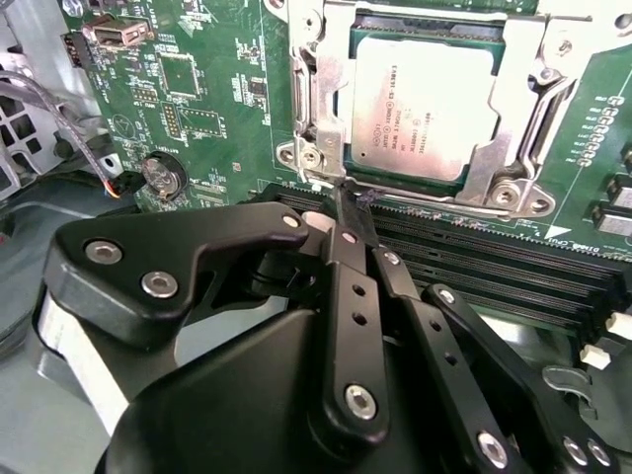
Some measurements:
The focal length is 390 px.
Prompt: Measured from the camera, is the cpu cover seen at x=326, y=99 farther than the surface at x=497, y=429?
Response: Yes

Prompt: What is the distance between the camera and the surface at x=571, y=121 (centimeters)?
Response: 11.3 centimeters

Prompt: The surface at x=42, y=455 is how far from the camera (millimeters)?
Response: 136 millimeters

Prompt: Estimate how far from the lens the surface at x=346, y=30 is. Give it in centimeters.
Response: 11.3 centimeters

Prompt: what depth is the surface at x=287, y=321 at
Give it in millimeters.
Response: 83 millimeters

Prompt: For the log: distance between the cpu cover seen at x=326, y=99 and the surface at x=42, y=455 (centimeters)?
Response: 15.8 centimeters

